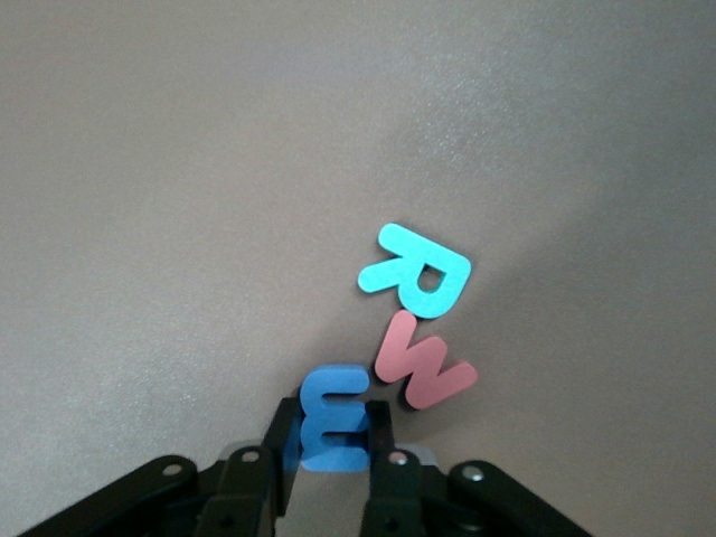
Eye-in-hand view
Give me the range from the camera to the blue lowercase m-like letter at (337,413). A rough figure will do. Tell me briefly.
Roughly 151 mm.
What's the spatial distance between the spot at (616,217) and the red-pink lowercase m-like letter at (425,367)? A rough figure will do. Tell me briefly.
Approximately 87 mm.
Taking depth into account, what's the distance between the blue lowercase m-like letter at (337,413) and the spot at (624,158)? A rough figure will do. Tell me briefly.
Best guess: 136 mm.
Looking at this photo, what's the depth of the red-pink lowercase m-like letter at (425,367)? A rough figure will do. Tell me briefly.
Estimated at 149 mm.
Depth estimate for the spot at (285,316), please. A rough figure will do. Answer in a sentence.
The depth is 159 mm.
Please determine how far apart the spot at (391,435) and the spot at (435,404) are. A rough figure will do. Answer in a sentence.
I get 30 mm.
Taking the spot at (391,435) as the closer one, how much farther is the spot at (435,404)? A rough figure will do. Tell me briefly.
24 mm, approximately.
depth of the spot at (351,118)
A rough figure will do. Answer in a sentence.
That's 157 mm.
